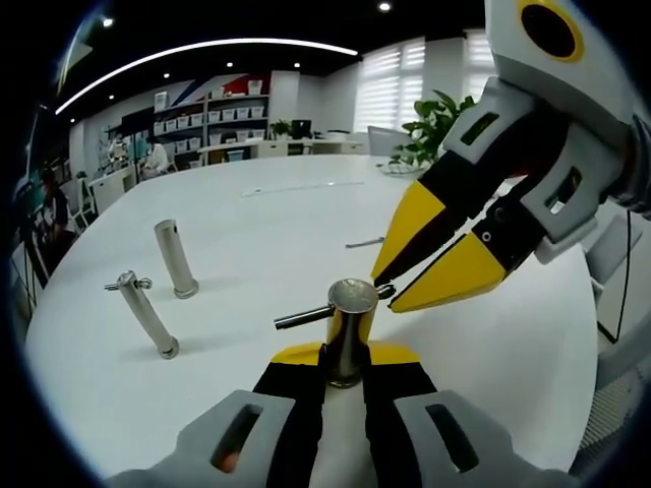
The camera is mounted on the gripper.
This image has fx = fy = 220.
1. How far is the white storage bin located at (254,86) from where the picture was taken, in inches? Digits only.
138.0
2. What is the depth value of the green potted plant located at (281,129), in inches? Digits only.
108.2
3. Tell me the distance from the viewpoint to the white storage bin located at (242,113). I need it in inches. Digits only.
143.3
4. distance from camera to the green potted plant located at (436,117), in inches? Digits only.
25.0
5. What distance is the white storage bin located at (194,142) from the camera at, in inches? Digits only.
134.6
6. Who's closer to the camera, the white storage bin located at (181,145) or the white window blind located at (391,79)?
white window blind
